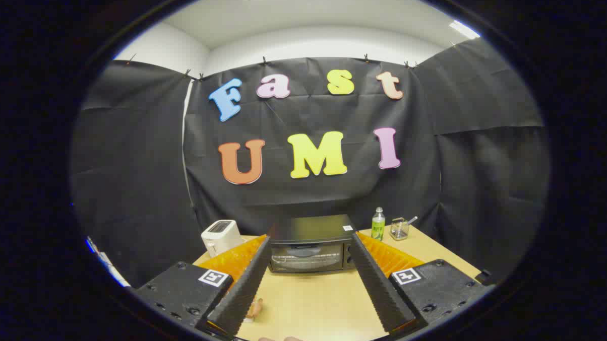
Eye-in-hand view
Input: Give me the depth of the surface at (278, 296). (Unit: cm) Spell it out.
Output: thirty-six centimetres
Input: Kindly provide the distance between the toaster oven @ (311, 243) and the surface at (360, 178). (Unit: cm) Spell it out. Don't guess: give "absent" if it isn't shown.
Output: sixty-three centimetres
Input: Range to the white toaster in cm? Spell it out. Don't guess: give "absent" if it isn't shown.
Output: fifty-six centimetres
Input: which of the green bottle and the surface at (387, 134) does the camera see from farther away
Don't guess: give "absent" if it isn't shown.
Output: the surface at (387, 134)
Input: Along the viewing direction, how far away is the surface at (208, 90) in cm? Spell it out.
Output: one hundred two centimetres
